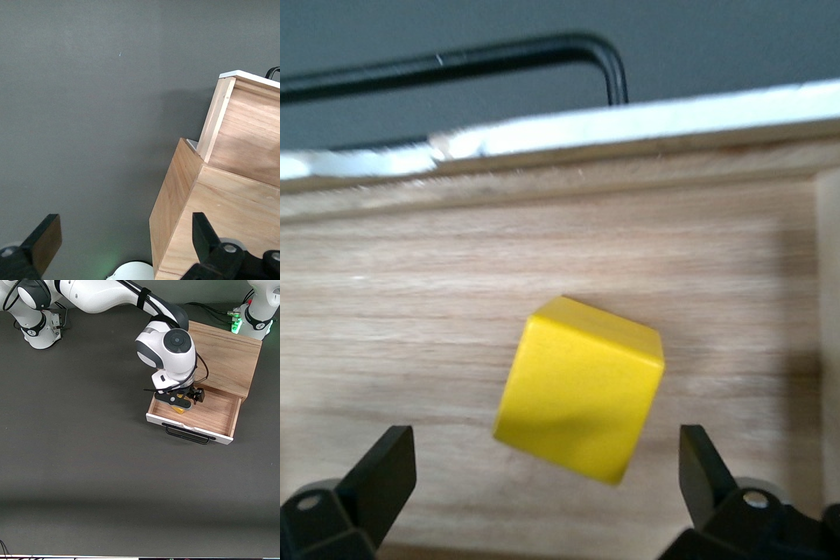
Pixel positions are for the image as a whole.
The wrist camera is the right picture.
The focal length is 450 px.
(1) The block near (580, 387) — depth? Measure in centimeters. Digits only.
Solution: 16.7
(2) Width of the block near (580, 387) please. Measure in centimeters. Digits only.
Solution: 5.4
